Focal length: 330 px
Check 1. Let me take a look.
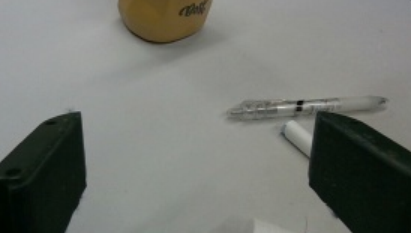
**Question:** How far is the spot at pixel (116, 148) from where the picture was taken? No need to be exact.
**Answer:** 0.20 meters

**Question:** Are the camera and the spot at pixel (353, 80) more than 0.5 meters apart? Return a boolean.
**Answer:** false

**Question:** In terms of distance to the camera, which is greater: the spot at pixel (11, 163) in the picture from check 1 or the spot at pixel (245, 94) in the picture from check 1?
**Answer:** the spot at pixel (245, 94) in the picture from check 1

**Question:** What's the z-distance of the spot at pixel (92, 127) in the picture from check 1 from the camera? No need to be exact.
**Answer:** 0.20 meters

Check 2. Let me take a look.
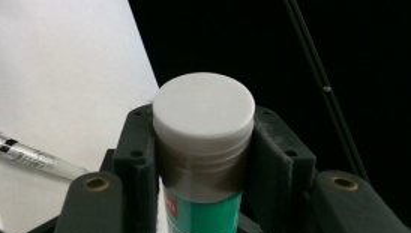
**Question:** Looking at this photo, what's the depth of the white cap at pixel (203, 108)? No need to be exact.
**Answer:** 0.09 meters

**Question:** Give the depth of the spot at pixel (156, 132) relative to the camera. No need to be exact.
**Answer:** 0.09 meters

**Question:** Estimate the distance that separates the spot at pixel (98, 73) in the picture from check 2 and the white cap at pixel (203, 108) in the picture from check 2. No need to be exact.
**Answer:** 0.29 meters

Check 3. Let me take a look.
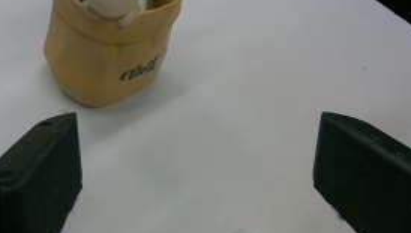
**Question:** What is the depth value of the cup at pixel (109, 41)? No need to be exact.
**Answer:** 0.18 meters

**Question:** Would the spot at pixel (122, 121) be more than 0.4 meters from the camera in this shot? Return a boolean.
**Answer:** false

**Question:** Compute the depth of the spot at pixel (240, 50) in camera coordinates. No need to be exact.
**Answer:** 0.31 meters

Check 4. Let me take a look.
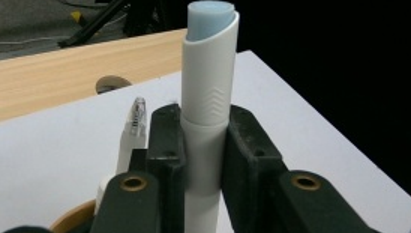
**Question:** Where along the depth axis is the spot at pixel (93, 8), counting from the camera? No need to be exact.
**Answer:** 1.59 meters

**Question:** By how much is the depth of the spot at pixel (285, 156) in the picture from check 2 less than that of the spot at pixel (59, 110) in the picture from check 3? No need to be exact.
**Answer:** 0.13 meters

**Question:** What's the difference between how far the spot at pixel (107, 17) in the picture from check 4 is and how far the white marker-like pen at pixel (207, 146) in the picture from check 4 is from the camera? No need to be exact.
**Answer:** 1.24 meters

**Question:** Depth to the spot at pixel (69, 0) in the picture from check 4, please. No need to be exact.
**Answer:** 1.55 meters

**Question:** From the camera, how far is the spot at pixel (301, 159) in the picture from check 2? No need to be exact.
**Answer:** 0.08 meters

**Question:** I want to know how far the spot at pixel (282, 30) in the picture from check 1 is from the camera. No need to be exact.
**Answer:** 0.36 meters

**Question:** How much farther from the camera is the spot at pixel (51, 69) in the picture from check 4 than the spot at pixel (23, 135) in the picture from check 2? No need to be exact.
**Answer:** 0.16 meters

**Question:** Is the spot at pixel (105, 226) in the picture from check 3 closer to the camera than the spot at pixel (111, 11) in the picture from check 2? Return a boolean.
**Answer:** true

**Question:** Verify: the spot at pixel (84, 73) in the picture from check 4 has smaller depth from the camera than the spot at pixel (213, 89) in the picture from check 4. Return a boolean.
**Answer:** false

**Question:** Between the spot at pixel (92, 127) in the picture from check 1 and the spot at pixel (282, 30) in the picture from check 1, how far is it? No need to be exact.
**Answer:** 0.24 meters

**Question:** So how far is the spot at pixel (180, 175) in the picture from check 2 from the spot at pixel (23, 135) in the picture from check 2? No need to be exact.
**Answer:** 0.16 meters

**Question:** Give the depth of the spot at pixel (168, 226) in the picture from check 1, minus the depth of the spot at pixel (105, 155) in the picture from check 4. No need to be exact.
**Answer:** -0.13 meters

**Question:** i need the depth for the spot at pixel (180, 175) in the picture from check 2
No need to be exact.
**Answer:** 0.09 meters

